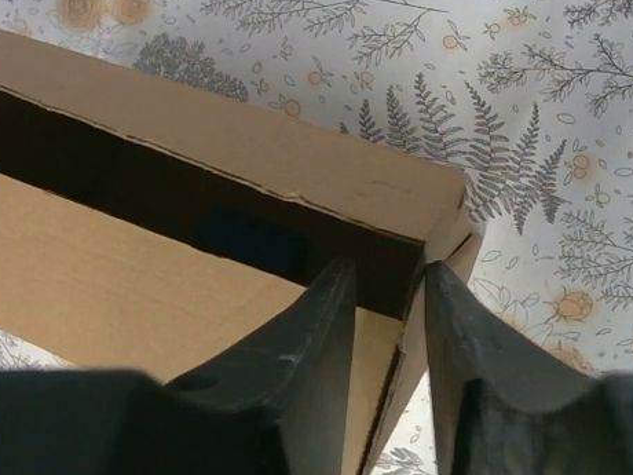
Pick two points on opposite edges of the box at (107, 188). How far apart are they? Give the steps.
True span ≈ 10.3 cm
Edge pixels: (38, 344), (157, 78)
Span in pixels = √((157 − 38)² + (344 − 78)²) = 291 px
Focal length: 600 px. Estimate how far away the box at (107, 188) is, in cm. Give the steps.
Depth = focal length × true span ÷ span in pixels = 600 × 10.3 ÷ 291 = 21.2 cm
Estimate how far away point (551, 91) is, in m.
0.351
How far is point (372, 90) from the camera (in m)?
0.374
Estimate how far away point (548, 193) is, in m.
0.351
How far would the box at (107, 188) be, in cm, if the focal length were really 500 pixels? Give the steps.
Depth = focal length × true span ÷ span in pixels = 500 × 10.3 ÷ 291 = 17.7 cm
